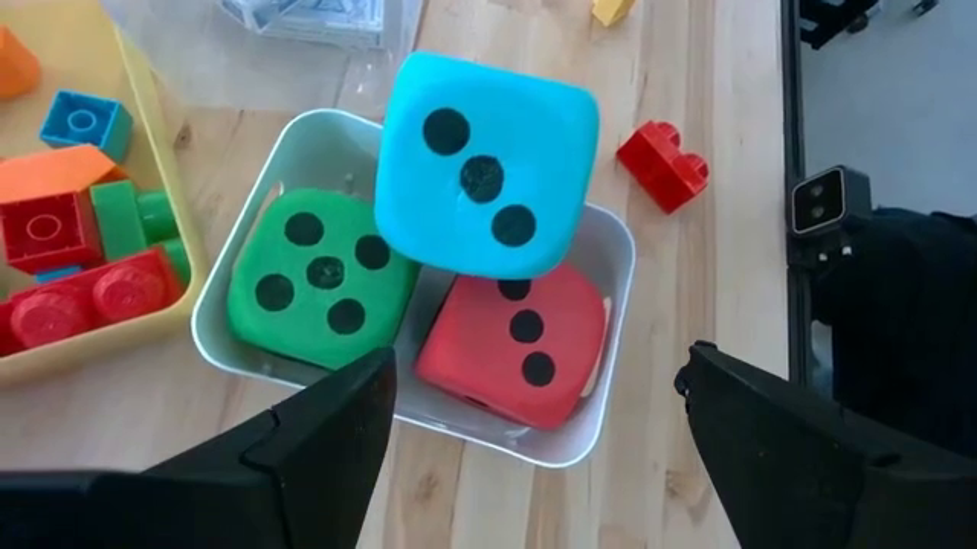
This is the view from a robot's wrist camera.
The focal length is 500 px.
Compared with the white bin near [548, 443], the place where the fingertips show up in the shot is higher.
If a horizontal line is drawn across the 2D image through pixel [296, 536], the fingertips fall above it.
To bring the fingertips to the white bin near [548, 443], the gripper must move 19 mm right, 116 mm down and 120 mm forward.
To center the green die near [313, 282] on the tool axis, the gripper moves 94 mm left and 25 mm down.
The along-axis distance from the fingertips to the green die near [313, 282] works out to 119 mm.
